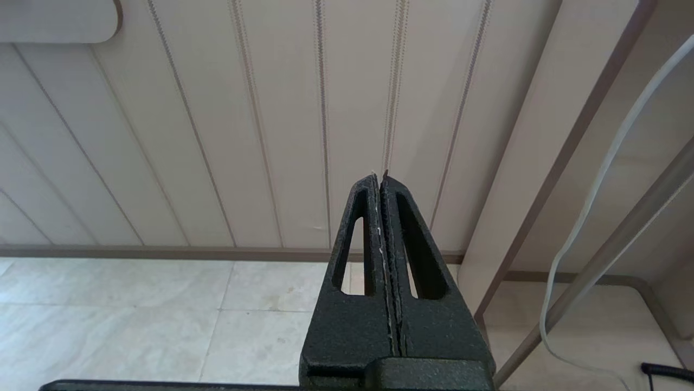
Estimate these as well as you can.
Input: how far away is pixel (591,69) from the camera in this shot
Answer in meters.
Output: 0.408 m.
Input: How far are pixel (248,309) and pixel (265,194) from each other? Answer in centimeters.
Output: 28.9 cm.
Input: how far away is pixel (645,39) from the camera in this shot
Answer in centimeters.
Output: 52.3 cm.
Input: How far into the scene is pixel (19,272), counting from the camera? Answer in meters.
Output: 0.967 m.
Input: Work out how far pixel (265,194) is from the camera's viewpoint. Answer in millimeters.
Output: 800 mm.
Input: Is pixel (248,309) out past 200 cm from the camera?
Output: No.
